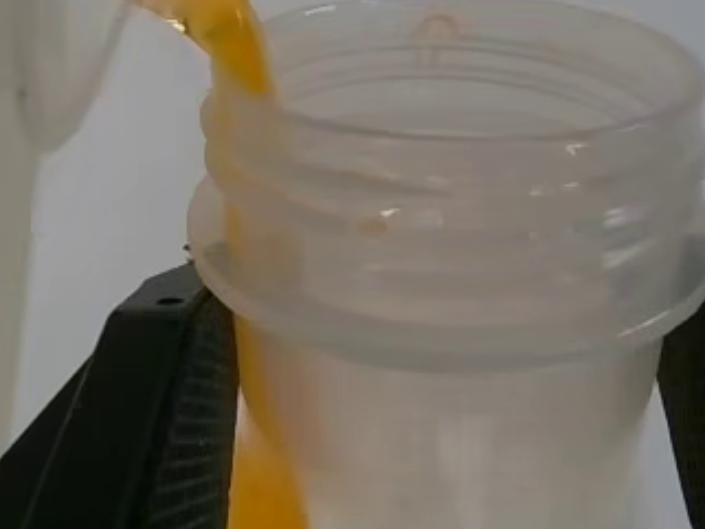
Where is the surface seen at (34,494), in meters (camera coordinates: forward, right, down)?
(0.065, -0.023, 0.017)

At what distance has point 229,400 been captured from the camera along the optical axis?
3.30 inches

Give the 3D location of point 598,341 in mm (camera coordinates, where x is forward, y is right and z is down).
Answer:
(80, 23, 7)

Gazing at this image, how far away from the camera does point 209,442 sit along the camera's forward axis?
0.077m

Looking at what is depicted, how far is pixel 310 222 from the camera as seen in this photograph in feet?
0.253

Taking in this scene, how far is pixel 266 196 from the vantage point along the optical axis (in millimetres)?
78

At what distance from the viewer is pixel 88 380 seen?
0.071 m

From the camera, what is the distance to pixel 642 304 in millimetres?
81

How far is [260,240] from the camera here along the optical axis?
0.080 metres

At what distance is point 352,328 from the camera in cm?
7.8

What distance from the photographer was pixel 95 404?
2.72 inches
